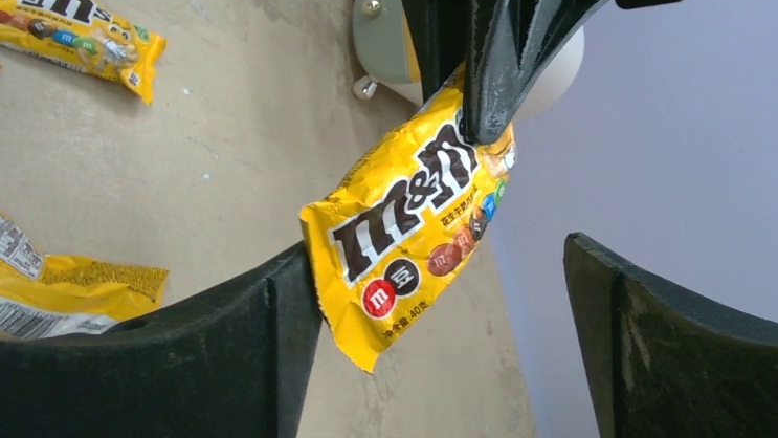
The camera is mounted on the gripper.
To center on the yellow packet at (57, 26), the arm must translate left.
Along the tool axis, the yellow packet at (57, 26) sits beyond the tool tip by 172 mm.
